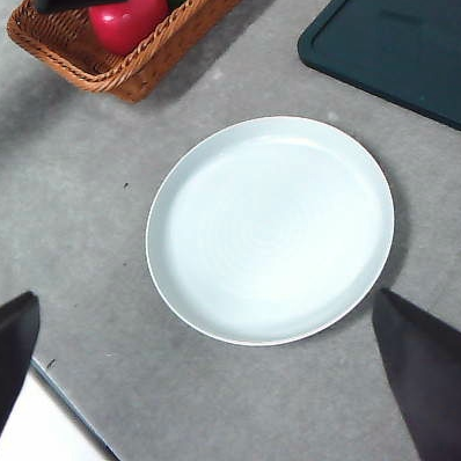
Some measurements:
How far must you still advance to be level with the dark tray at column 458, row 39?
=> 33.4 centimeters
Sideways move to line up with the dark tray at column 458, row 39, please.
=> Right 20.4 centimeters
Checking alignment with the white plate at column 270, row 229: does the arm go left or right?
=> Right
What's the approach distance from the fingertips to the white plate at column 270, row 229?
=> 25.2 centimeters
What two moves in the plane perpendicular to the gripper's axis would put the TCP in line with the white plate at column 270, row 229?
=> Right 4.8 centimeters, down 10.6 centimeters
